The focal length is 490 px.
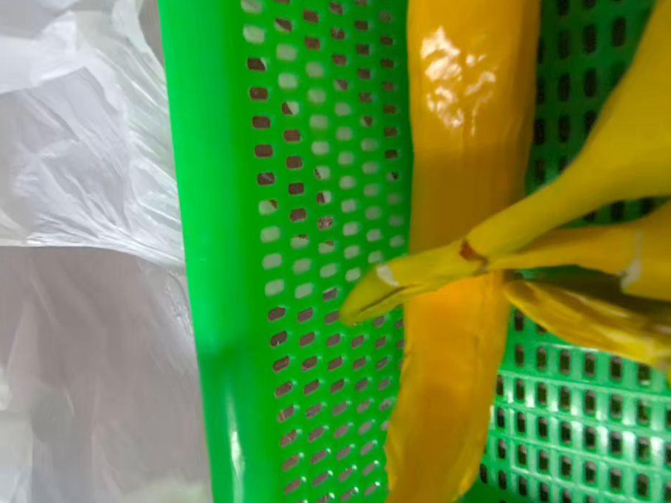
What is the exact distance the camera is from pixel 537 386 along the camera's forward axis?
19.0 cm

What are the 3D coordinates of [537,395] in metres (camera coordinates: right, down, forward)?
(0.067, 0.047, 0.191)

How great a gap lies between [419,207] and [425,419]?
63mm

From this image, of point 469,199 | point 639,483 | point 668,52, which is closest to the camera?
point 668,52

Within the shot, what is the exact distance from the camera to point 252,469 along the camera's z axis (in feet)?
0.458

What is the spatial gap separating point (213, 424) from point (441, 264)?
0.075 m

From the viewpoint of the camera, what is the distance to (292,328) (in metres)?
0.146

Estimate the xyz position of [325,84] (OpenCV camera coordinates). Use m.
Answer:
(-0.004, -0.047, 0.150)

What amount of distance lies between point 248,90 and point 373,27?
54 millimetres

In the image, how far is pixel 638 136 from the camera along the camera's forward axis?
0.368 feet

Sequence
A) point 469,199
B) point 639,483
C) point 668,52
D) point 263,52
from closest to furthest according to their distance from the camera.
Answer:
1. point 668,52
2. point 263,52
3. point 469,199
4. point 639,483

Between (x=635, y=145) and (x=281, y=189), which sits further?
(x=281, y=189)

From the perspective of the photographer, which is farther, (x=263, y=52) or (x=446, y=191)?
(x=446, y=191)

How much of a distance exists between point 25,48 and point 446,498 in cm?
17.0

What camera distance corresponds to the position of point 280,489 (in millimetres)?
145

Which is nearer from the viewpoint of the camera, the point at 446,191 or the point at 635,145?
the point at 635,145

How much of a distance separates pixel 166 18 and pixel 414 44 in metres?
0.073

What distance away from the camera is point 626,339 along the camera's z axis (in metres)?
0.136

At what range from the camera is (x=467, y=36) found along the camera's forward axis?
0.145 meters

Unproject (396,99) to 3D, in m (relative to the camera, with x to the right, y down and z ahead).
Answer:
(0.018, -0.047, 0.173)

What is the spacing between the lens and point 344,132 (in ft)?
0.516

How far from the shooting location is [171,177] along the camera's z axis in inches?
5.59

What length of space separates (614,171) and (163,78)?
0.112 m
